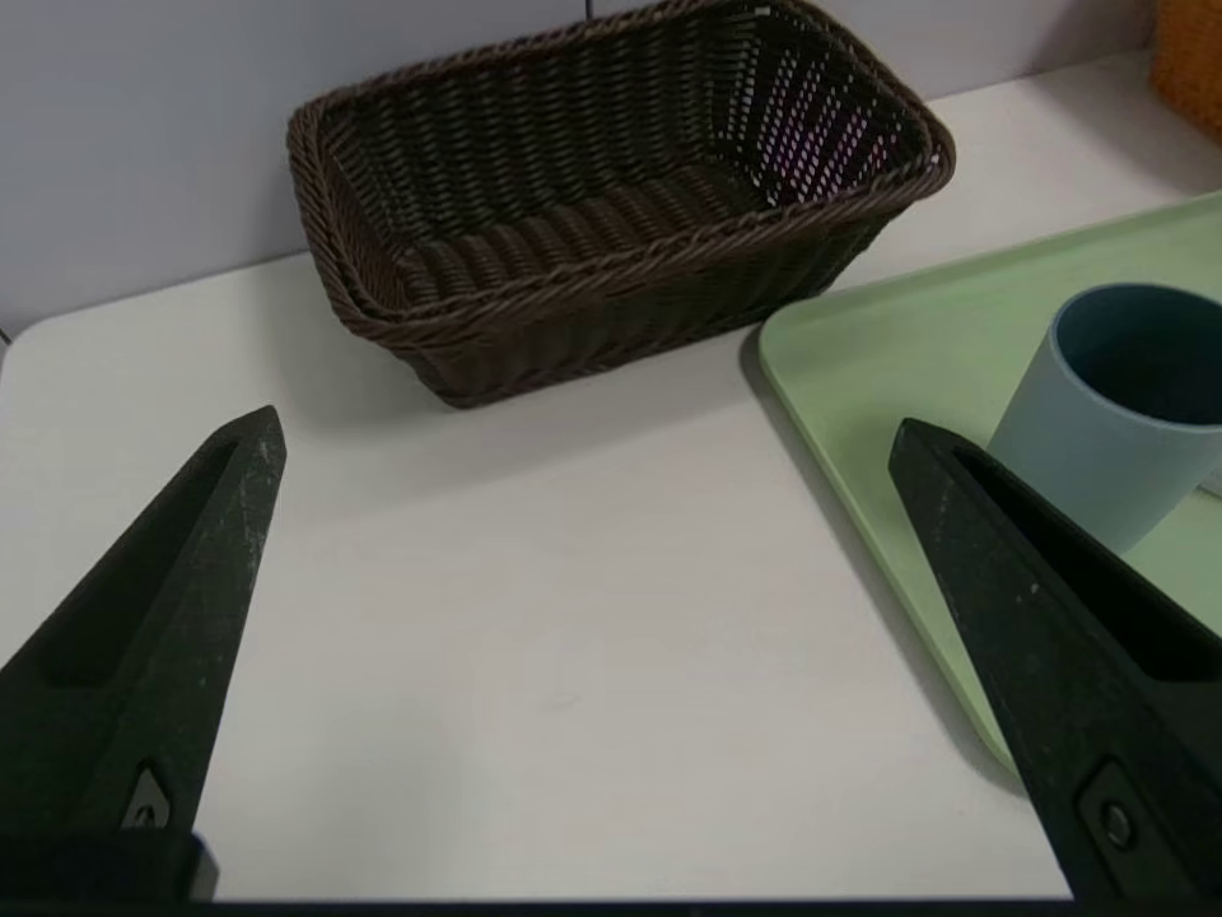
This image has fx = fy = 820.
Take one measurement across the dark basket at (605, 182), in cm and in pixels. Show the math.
Actual size ≈ 29.7 cm
Edge pixels: (318, 270), (922, 104)
Size in pixels = √((922 - 318)² + (270 - 104)²) = 626 px
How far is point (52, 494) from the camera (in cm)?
44.0
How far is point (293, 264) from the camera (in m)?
0.533
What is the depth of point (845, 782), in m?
0.310
